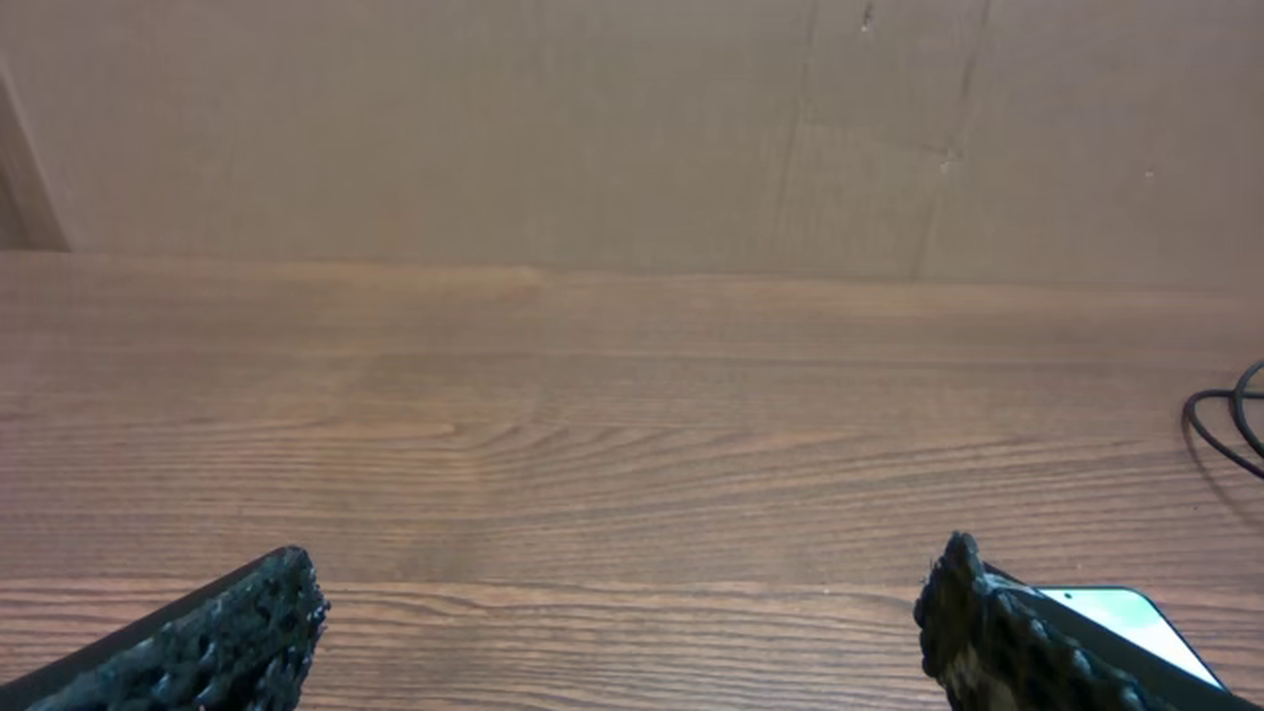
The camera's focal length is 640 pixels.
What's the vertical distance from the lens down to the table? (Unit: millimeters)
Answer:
Around 245 mm.
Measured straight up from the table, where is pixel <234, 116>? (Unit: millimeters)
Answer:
Around 127 mm.
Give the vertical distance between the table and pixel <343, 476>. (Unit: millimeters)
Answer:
Around 0 mm.
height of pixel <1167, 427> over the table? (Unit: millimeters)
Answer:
Around 0 mm.
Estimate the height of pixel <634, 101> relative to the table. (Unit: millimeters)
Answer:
Around 151 mm.
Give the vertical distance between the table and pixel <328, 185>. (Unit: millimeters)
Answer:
Around 69 mm.
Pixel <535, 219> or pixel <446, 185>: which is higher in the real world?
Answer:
Pixel <446, 185>.
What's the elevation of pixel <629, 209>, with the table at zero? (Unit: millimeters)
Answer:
Around 56 mm.
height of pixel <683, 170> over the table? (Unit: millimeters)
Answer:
Around 94 mm.
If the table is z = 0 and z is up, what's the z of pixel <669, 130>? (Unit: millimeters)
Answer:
Around 128 mm.
